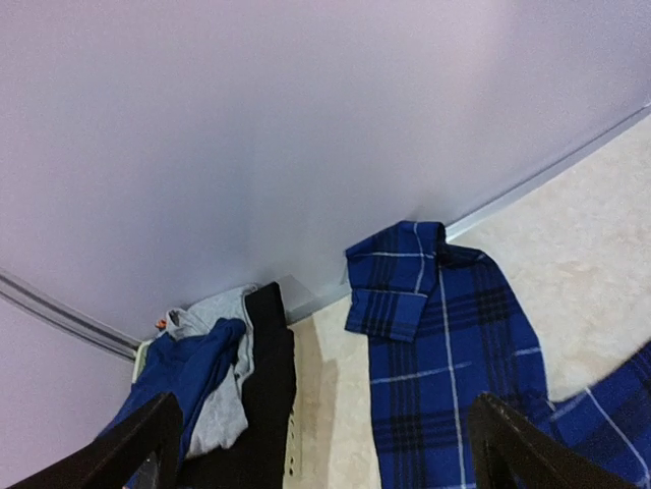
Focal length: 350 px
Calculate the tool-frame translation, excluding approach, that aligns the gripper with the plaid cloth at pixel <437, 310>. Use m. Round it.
Go 0.13 m to the right and 0.14 m down.

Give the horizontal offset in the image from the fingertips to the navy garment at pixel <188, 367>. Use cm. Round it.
About 15 cm to the left.

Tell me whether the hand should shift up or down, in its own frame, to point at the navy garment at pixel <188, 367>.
Shift down.

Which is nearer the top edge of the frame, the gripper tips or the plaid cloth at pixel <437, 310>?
The plaid cloth at pixel <437, 310> is closer to the top edge than the gripper tips.

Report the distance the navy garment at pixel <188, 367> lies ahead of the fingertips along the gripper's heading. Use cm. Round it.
Roughly 19 cm ahead of the tips.

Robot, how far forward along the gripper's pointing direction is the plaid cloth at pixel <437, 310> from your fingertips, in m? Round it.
Estimated 0.24 m.

